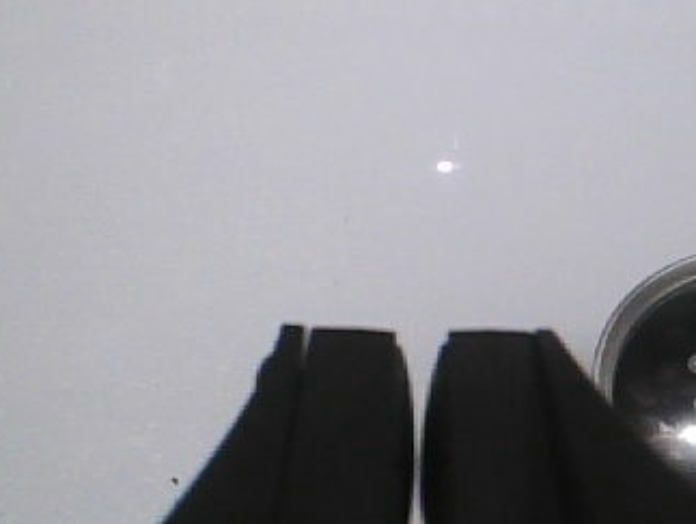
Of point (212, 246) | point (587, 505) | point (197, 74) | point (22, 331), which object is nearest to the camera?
point (587, 505)

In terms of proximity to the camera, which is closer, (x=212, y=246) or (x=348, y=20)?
(x=212, y=246)

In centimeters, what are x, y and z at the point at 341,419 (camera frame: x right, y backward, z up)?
(0.0, -9.7, -1.4)

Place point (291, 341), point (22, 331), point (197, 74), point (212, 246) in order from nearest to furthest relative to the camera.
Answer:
point (291, 341)
point (22, 331)
point (212, 246)
point (197, 74)

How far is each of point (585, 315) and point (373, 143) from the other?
171 millimetres

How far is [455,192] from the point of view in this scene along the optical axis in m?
0.572

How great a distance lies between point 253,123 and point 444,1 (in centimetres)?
20.3

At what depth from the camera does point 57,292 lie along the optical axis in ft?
1.684

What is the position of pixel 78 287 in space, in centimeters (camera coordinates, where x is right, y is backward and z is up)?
(-12.7, -51.6, -1.1)

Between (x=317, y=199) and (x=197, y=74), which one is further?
(x=197, y=74)

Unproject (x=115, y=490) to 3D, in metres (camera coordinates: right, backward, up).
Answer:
(-0.089, -0.428, -0.087)

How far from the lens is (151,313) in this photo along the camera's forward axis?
502 mm

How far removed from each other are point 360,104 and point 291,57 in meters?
0.071

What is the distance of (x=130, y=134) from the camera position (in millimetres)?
611

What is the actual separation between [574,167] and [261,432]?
0.519 m

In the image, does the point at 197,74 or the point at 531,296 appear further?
the point at 197,74

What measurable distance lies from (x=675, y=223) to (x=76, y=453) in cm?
31.8

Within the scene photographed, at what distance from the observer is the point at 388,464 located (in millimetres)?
91

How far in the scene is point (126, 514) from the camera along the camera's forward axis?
1.381ft

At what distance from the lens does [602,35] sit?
70.4 cm

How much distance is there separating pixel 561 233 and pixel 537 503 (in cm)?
46.8

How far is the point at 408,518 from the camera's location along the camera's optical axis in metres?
0.087

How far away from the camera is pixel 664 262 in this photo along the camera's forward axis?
0.531 m
